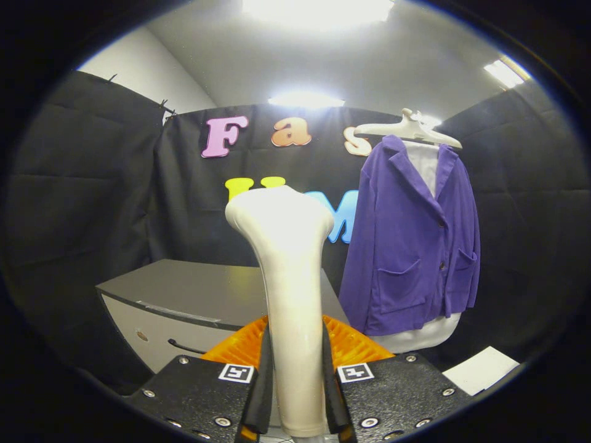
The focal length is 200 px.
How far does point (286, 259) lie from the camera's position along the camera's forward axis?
12.4 cm

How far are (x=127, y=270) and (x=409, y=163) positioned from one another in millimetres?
1240

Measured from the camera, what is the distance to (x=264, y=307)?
336 mm

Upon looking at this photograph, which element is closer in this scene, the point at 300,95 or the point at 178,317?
the point at 178,317

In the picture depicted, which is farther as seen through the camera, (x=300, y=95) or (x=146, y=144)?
(x=300, y=95)

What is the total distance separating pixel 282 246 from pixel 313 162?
3.338 feet

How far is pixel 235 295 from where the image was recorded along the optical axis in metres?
0.373

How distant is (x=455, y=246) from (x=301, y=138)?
3.248ft

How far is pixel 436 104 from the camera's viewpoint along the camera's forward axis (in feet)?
6.401

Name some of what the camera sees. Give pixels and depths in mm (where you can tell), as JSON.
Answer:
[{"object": "steamer", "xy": [290, 277], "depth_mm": 120}, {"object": "hanger", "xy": [407, 130]}]

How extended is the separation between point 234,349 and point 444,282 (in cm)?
55.9

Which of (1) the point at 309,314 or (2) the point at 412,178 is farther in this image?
(2) the point at 412,178

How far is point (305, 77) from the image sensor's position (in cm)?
190.8

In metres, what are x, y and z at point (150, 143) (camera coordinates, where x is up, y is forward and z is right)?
(0.546, 0.880, -0.856)

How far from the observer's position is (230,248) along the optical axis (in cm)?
95.5

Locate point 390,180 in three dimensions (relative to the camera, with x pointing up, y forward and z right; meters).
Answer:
(0.122, 0.466, 0.242)

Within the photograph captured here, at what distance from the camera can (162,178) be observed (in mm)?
917

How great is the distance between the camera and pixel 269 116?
3.512ft
